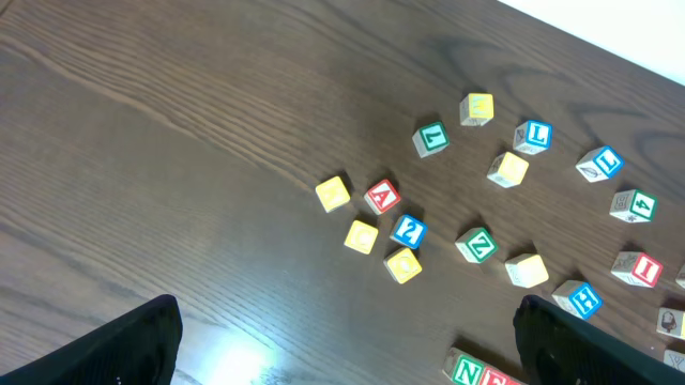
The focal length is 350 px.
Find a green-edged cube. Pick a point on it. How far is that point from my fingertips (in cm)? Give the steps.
Where the fingertips would meet: pixel (341, 315), depth ≈ 9.5 cm
Green-edged cube: pixel (476, 245), depth ≈ 39.3 cm
Forward = object depth - fingertip depth = 39.3 - 9.5 = 29.8 cm
Right of the fingertips ≈ 15.0 cm
Down from the fingertips ≈ 2.6 cm
Total distance = sqrt(forward^2 + right^2 + down^2) = sqrt(29.8^2 + 15.0^2 + 2.6^2) = 33.5 cm
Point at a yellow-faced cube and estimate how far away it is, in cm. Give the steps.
Position in the image: (362, 234)
Opposite edges: (348, 232), (373, 242)
Size in the image = sqrt((373 - 348)^2 + (242 - 232)^2) = 27 px
True size ≈ 3.0 cm
Depth = focal length * true size / size in the image = 350 * 3.0 / 27 = 38.9 cm
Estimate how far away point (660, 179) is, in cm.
45.0
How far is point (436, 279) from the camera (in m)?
0.415
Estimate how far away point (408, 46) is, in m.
0.458
